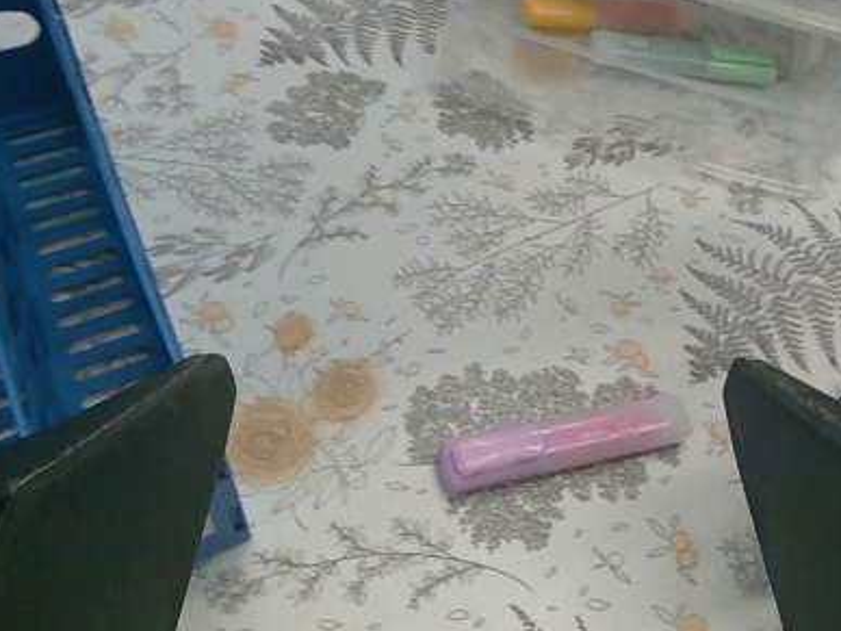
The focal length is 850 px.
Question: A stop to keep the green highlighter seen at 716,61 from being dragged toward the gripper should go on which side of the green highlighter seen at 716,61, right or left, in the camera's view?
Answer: Left.

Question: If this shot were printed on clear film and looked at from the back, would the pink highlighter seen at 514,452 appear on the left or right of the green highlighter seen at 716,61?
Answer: Right.

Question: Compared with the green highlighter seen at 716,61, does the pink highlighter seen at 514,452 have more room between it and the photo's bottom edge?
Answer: No.

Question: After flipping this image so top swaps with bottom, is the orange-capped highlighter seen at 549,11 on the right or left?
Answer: Right.

